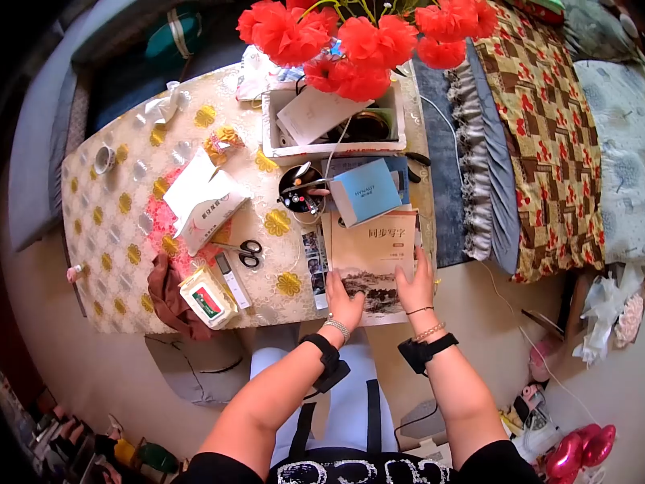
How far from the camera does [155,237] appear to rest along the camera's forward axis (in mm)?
573

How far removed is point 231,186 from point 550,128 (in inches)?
41.51

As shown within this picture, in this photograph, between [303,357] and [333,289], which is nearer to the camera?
[303,357]

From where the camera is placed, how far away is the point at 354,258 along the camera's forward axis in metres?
0.532

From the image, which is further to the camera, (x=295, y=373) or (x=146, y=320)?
(x=146, y=320)

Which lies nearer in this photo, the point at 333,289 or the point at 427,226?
the point at 333,289

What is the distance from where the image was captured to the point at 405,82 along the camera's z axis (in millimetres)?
521

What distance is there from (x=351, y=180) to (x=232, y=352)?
977 millimetres

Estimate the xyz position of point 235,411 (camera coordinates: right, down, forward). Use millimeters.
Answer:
(-117, 207, 244)

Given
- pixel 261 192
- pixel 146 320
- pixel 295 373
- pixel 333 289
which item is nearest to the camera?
pixel 295 373

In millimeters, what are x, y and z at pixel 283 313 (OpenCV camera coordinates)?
(-105, 186, 628)

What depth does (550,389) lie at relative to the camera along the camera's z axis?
107.3 cm

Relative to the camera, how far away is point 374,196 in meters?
0.431

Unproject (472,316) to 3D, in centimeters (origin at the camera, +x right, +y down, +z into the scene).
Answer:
(83.6, 40.8, 115.8)

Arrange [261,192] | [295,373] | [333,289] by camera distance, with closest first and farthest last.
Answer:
[295,373] → [333,289] → [261,192]

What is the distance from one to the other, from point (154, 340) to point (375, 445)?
1.156 metres

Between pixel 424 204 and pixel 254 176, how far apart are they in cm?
41.7

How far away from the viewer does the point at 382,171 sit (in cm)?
42.6

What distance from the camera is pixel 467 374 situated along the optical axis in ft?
1.005

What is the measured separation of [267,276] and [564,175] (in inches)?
43.13

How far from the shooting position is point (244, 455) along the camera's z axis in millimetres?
187

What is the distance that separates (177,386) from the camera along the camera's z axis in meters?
1.041

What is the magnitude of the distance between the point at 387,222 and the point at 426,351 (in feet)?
0.919
